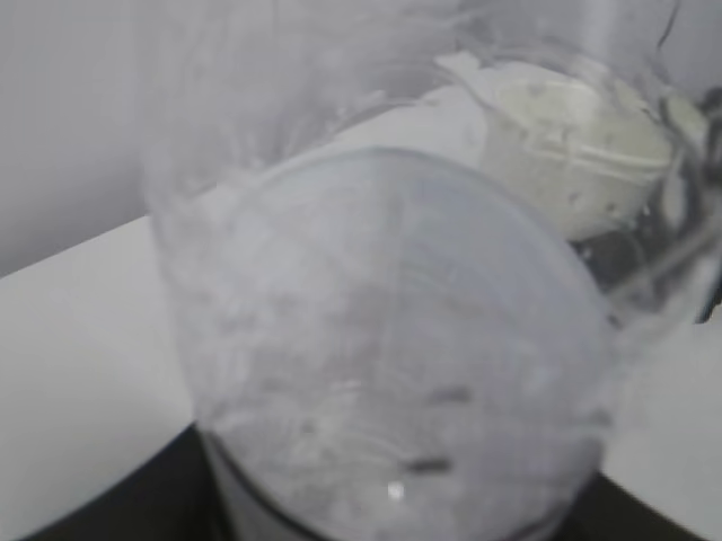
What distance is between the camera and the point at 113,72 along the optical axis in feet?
1.092

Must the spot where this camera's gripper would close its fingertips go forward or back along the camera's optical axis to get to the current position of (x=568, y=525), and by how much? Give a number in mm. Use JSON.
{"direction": "back", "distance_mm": 52}

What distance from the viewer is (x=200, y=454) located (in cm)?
8.4

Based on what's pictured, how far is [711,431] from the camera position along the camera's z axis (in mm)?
265

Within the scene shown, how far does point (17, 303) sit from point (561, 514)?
0.982ft

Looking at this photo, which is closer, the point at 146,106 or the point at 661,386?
the point at 661,386

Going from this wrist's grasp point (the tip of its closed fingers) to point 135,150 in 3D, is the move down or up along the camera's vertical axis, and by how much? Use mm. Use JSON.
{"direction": "up", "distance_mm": 98}

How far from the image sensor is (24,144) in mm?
307

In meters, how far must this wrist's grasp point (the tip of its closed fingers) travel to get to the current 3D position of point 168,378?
0.169

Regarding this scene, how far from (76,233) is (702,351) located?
37.9 cm

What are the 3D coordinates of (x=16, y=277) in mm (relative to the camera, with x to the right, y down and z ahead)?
(-189, 14, 306)

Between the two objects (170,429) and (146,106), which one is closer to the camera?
(170,429)

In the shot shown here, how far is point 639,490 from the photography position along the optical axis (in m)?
0.235

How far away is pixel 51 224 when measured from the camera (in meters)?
0.339

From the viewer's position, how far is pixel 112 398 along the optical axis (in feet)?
0.812

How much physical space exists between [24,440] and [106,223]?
176mm

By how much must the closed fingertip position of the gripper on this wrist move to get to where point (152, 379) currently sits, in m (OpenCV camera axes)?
(-0.099, 0.027, 0.138)

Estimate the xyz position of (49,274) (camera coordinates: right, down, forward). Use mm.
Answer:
(-174, 12, 312)

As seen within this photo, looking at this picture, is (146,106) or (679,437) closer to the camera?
(679,437)

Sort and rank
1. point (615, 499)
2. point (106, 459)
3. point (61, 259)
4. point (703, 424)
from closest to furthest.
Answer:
point (615, 499), point (106, 459), point (703, 424), point (61, 259)

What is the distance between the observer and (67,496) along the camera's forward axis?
0.209 m

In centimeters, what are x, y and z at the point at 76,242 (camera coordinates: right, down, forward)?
(-18.3, -0.6, 35.9)

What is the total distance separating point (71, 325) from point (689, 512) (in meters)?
0.294

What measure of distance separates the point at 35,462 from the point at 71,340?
68mm

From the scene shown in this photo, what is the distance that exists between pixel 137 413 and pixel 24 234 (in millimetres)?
153

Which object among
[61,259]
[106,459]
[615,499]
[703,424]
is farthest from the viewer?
[61,259]

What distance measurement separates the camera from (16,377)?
252 millimetres
